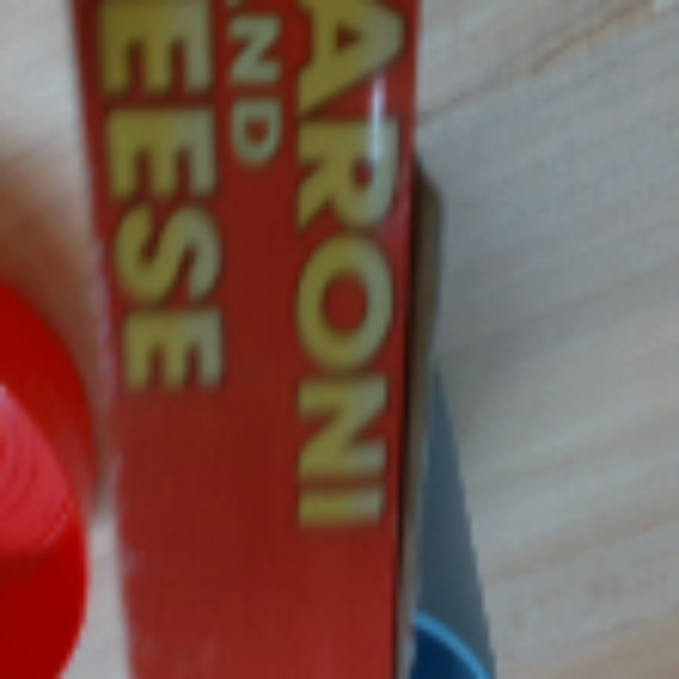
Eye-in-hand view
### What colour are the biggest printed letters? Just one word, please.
Yellow

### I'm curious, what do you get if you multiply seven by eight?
Fifty-six

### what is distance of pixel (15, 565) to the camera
283mm

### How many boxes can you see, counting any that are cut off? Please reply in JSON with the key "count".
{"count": 1}

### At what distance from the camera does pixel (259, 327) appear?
74mm

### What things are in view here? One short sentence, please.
A red macaroni and cheese box, a rounded shiny red object and part of a blue object with a curved rim are on a pale wood-grain surface.

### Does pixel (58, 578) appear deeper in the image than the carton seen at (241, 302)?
Yep

